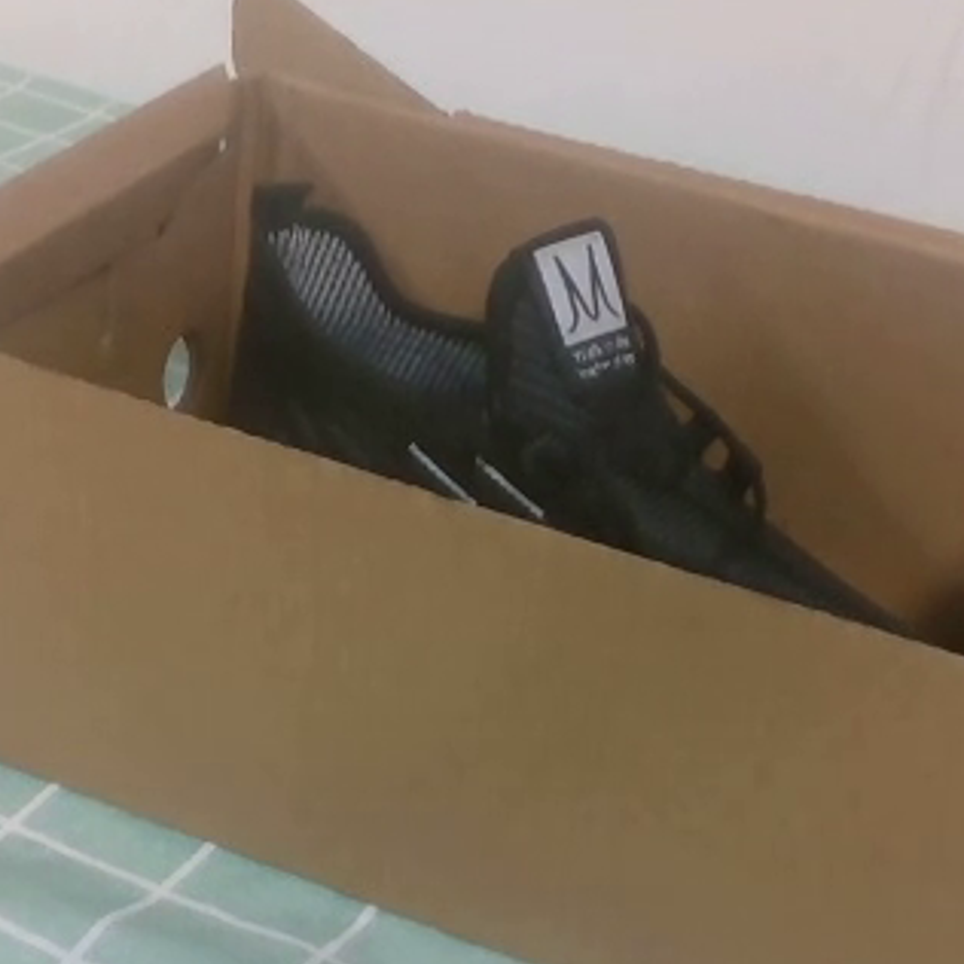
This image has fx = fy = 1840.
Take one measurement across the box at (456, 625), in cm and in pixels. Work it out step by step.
True size ≈ 23.4 cm
Edges: (360, 899), (622, 157)
Size in the image = sqrt((622 - 360)^2 + (899 - 157)^2) = 787 px
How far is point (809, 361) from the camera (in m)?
0.553
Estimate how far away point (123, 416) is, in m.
0.456
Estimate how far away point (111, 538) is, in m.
0.483
